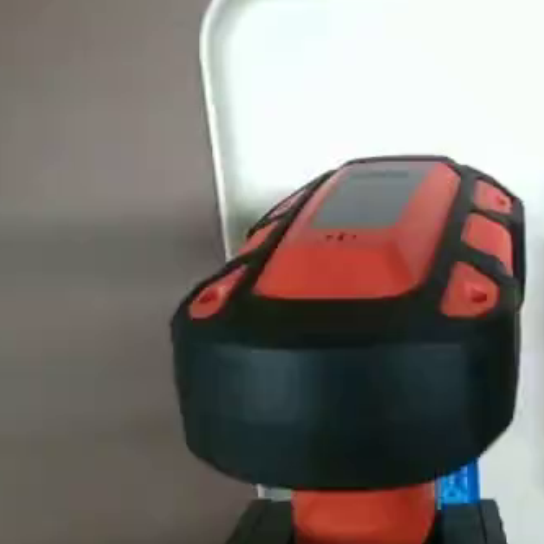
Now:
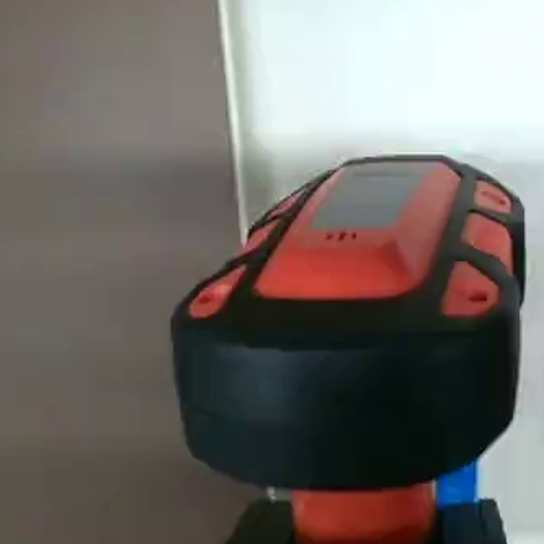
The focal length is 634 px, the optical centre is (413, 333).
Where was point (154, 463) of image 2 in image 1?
[147, 532]
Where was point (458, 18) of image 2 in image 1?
[433, 91]
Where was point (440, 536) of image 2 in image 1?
on the gripper
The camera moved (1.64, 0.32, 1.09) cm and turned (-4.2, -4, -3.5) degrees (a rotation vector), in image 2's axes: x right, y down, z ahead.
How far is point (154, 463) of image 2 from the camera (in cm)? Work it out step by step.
Match in image 1: (147, 532)
Lens distortion: small
With the camera's turn undone = (147, 532) rotated by (4.2, 4, 3.5) degrees = (192, 463)
Shift in x = 192 - 154 = 38 px
Pixels from centre = 192 - 413 = -221 px
Depth = (focal length * move right - pixels from centre * move ahead) / shift = (634 * 1.64 - (-221) * 1.09) / 38 = (1039.76 - (-240.89)) / 38 = 1280.65 / 38 = 33.7 cm
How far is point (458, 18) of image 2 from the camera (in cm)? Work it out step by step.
Match in image 1: (433, 91)
Lens distortion: small
With the camera's turn undone = (433, 91) rotated by (4.2, 4, 3.5) degrees = (496, 38)
Shift in x = 496 - 458 = 38 px
Pixels from centre = 496 - 413 = 83 px
Depth = (focal length * move right - pixels from centre * move ahead) / shift = (634 * 1.64 - 83 * 1.09) / 38 = (1039.76 - 90.47) / 38 = 949.29 / 38 = 25.0 cm
